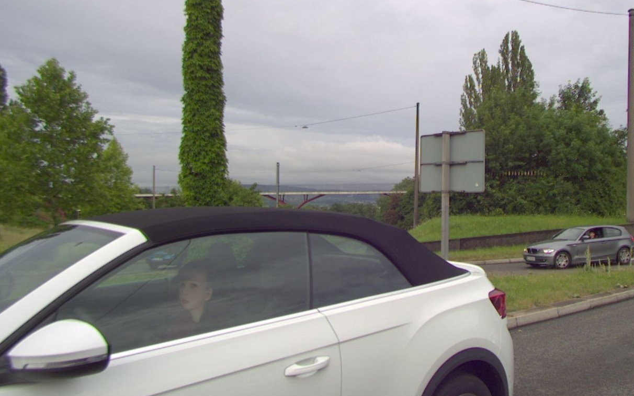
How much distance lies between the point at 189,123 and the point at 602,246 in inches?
553

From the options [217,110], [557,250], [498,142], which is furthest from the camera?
[498,142]

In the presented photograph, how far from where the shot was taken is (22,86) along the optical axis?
30339 millimetres

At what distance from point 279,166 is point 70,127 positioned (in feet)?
64.0

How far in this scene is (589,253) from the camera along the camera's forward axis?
13817 millimetres

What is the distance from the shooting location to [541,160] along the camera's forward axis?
37161mm

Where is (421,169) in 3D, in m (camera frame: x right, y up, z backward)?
(2.85, 0.74, -13.95)

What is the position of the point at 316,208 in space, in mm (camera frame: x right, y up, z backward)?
(3, -49, -2474)

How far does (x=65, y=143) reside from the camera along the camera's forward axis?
32403 mm

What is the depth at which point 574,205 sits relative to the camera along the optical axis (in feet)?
97.8

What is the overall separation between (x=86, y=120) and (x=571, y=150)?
2898cm

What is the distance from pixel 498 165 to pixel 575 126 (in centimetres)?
514

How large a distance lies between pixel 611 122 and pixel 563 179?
5.47 metres

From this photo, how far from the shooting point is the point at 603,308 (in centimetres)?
823

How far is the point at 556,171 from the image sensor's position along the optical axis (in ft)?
101

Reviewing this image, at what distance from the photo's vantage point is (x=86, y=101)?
109ft

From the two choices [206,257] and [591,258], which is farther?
[591,258]

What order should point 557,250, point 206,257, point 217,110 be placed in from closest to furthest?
point 206,257, point 217,110, point 557,250

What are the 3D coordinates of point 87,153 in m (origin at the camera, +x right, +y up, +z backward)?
(-12.83, 2.38, -30.89)

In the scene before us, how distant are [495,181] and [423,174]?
19671 mm

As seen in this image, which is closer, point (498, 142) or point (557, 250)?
point (557, 250)

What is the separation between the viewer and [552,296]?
844 cm

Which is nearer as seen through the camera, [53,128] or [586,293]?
[586,293]
